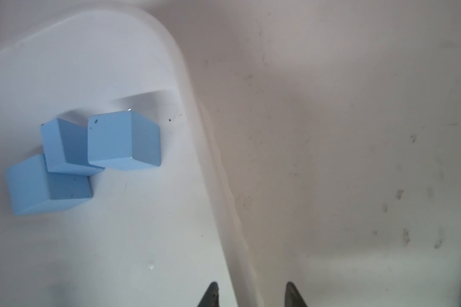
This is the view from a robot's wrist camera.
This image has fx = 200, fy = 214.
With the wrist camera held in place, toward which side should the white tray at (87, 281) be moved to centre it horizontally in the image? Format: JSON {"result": "right"}
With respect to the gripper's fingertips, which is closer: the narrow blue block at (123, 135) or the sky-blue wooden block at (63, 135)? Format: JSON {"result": "narrow blue block"}
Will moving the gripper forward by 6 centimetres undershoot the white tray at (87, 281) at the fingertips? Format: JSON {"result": false}
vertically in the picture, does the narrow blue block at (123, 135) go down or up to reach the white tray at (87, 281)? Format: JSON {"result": "down"}
